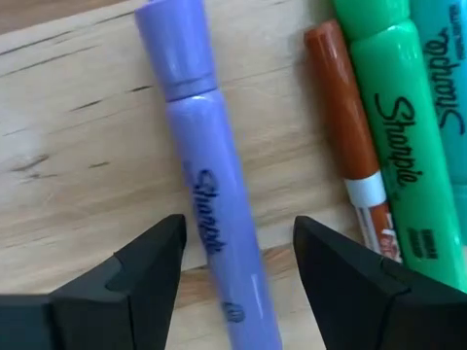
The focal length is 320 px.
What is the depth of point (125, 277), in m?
0.063
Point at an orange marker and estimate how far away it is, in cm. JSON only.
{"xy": [332, 67], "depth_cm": 8.5}
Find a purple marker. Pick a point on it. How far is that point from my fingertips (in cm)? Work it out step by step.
Where the fingertips would meet: pixel (243, 233), depth ≈ 11.0 cm
Purple marker: pixel (169, 18), depth ≈ 7.3 cm
Ahead = object depth − fingertip depth = 7.3 − 11.0 = -3.7 cm
Right of the fingertips ≈ -2.0 cm
Down from the fingertips ≈ -5.6 cm
Straight-line distance = √(ahead² + right² + down²) = √((-3.7)² + (-2.0)² + (-5.6)²) = 7.0 cm
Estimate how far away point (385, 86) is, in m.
0.083
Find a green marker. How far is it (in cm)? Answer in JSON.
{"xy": [377, 24], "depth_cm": 7.8}
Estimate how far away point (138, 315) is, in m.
0.061
